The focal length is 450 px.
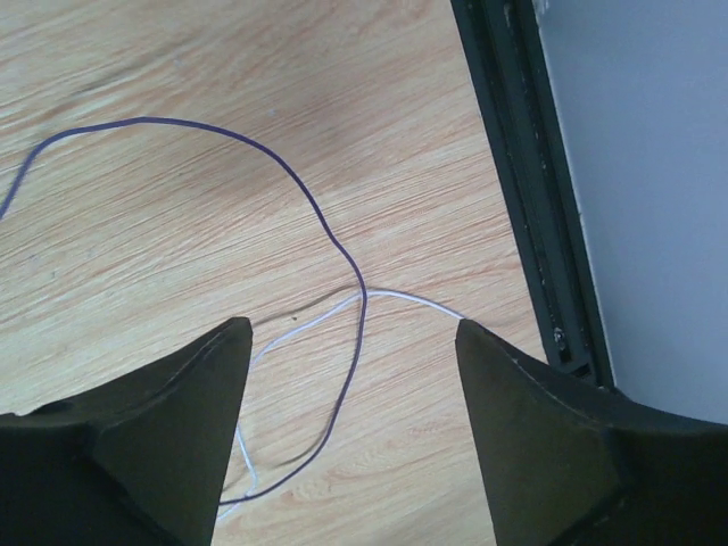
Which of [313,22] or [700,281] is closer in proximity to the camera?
[313,22]

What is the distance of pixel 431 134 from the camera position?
0.690 ft

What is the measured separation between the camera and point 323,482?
9.89 inches

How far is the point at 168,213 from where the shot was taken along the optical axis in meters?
0.190

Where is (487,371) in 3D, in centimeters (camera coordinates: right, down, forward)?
(3.1, 2.5, 11.5)

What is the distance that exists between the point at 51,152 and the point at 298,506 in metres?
0.213

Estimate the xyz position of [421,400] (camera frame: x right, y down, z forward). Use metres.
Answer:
(0.031, 0.071, 0.252)

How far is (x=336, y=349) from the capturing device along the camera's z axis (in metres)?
0.229

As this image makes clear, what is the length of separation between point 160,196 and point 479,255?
0.510ft

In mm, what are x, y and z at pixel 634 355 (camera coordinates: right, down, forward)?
(190, 57, 313)

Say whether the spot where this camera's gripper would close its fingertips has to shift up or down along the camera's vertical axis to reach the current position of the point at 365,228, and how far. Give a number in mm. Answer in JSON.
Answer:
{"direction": "up", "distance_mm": 41}

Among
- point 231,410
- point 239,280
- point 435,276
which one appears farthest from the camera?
point 435,276

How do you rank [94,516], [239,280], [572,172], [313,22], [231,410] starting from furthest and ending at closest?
1. [572,172]
2. [239,280]
3. [313,22]
4. [231,410]
5. [94,516]

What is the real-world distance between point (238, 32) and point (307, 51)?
1.12 inches

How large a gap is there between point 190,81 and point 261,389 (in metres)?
0.144

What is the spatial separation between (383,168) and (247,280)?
82mm

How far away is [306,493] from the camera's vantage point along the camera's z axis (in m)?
0.250

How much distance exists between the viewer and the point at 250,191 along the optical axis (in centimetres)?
19.6

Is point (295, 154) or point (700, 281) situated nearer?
point (295, 154)

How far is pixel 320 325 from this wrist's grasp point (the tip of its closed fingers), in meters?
0.077

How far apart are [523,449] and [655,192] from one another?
8.25 inches

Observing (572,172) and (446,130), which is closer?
(446,130)

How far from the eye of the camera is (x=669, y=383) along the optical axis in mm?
293

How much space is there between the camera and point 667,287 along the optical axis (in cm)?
25.9

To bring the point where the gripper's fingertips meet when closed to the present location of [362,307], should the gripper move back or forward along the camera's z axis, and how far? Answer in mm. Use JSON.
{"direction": "forward", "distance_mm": 77}

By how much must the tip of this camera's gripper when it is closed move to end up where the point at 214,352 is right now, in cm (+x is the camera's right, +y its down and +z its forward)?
(-3.3, 0.1, -3.6)

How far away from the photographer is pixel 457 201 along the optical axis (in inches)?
8.79
